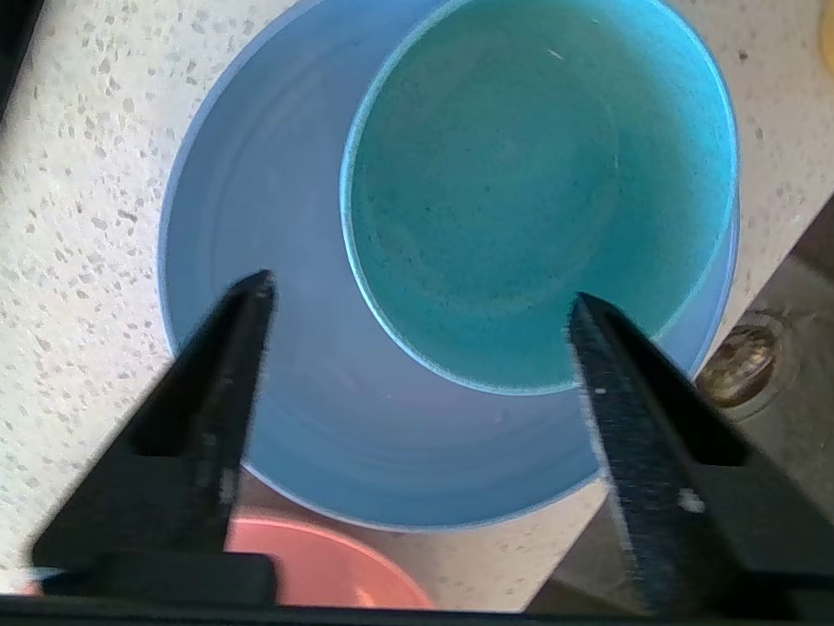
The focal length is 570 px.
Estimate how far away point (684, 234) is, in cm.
17.6
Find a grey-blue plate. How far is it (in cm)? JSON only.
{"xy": [298, 409], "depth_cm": 20.0}
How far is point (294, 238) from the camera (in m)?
0.18
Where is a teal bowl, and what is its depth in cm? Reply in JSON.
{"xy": [532, 190], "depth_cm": 19.9}
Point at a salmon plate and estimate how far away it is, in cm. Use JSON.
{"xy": [325, 575], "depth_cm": 22.9}
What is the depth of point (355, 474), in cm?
20.8
